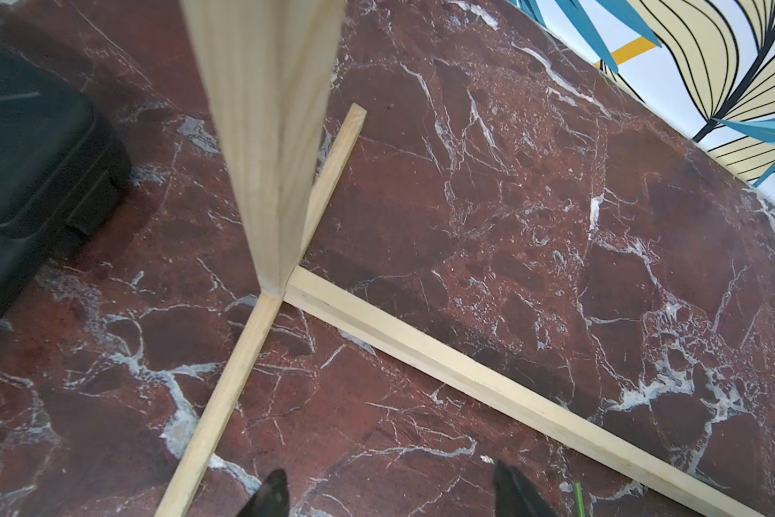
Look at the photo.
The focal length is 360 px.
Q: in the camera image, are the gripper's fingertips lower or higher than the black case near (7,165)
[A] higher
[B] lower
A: B
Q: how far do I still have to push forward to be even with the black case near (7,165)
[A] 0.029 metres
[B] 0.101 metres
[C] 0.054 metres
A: B
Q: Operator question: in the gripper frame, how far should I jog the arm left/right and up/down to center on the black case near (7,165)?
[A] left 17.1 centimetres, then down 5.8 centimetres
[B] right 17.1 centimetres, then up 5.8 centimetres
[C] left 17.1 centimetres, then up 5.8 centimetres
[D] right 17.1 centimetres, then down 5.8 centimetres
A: C
